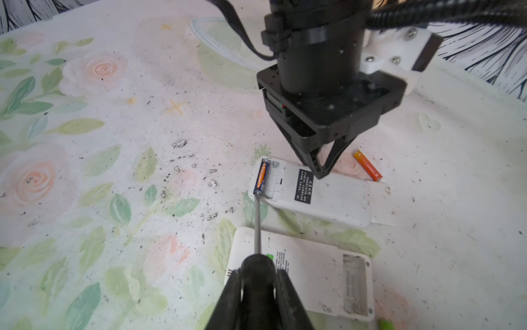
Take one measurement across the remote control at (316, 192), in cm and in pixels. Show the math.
Real size ≈ 14.0 cm
Edge pixels: (251, 177), (371, 206)
Size in the image = √((371 - 251)² + (206 - 177)²) = 123 px
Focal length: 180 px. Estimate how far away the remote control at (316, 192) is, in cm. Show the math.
Depth = focal length · real size / size in the image = 180 · 14.0 / 123 = 20.5 cm
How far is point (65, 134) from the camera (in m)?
0.24
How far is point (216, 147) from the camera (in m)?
0.24
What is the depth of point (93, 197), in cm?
20.6
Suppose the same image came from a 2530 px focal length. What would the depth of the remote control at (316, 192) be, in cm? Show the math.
Depth = focal length · real size / size in the image = 2530 · 14.0 / 123 = 288.0 cm
